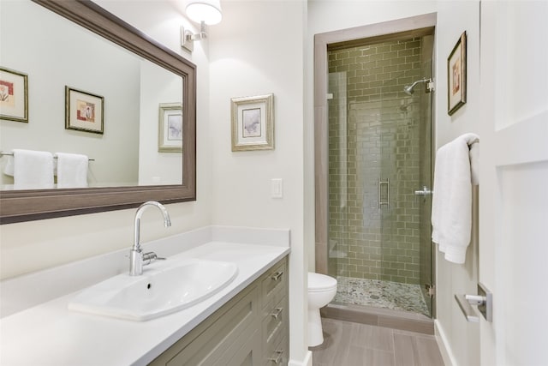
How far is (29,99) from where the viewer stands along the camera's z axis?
91 centimetres

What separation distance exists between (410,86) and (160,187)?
2.61 metres

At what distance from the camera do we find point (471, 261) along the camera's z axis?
1358mm

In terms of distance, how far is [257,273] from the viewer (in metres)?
1.23

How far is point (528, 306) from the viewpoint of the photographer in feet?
1.69

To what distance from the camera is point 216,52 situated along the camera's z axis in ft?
5.99

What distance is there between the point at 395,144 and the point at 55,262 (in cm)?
292

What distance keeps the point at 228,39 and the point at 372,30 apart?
1.29 metres

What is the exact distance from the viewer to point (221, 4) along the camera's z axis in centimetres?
180

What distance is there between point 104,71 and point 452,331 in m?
2.31

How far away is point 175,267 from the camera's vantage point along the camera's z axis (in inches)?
48.8

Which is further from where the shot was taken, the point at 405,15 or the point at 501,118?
the point at 405,15

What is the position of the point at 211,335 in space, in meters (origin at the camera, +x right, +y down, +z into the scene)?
(-0.20, 0.49, 0.92)

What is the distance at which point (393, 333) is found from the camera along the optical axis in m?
2.25

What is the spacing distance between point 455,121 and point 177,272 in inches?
69.4

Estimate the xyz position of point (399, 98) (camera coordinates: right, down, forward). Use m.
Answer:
(1.30, -0.88, 2.98)

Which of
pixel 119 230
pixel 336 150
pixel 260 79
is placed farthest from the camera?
pixel 336 150

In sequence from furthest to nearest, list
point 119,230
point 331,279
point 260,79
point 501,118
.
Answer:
point 331,279 → point 260,79 → point 119,230 → point 501,118

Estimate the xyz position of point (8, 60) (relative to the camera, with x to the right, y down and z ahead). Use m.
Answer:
(-0.79, -0.37, 0.86)

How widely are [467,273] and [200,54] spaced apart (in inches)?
74.6

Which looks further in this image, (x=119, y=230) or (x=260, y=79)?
(x=260, y=79)

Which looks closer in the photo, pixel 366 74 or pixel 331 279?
pixel 331 279

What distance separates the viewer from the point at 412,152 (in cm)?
292
